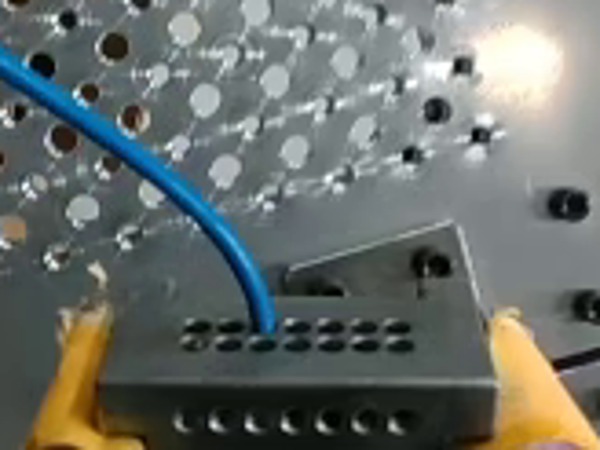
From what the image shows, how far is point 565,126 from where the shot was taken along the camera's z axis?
1.010 ft

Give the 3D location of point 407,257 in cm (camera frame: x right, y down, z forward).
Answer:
(3.0, 0.9, 30.3)

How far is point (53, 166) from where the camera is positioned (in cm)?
29.2

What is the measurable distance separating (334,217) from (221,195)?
0.032 meters

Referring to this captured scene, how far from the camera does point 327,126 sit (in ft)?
0.983

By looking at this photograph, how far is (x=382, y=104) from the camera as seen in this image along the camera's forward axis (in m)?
0.301

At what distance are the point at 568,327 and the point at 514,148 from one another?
54 millimetres

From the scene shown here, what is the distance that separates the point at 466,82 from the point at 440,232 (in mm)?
42

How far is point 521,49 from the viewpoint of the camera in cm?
30.3

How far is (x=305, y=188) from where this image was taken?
301 millimetres

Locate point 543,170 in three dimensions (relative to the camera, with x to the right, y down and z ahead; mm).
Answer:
(68, -15, 309)

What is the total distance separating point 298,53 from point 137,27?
4.3 centimetres

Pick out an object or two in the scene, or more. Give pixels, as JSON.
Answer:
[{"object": "connector", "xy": [298, 371]}]

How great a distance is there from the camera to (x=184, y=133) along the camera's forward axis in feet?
0.968

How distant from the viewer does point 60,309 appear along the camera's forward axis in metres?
0.298
